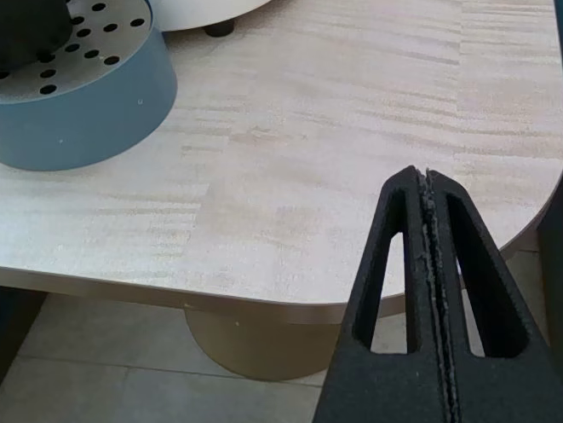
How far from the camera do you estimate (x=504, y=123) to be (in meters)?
0.311

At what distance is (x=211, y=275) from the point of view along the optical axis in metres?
0.265

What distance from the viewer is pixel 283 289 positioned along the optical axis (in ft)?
0.835

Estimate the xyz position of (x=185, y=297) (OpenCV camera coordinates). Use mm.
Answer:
(-43, 40, 265)

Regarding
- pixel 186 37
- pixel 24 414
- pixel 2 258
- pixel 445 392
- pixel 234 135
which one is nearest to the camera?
pixel 445 392

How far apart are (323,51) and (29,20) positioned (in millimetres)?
170

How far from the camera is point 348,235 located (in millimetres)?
269

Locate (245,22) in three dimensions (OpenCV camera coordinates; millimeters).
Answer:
(-23, -134, 396)

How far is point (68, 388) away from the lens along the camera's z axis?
37.55 inches

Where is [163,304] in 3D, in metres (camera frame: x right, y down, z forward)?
(-0.055, 0.045, 0.275)

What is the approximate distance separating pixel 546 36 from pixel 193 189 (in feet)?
0.861

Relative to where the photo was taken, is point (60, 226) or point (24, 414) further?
point (24, 414)

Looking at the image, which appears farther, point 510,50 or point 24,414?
point 24,414

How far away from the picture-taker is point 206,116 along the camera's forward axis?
340 mm

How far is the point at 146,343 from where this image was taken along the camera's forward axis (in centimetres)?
97.6

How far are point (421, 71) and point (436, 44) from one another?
0.032 meters

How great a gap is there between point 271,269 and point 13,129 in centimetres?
14.8

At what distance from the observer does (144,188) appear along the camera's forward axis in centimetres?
30.7

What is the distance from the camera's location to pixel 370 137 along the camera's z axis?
0.314m

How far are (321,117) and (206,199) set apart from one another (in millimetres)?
86

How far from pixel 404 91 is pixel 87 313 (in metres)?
0.851

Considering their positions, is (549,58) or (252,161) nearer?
(252,161)

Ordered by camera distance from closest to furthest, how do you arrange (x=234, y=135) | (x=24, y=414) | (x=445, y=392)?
(x=445, y=392) < (x=234, y=135) < (x=24, y=414)
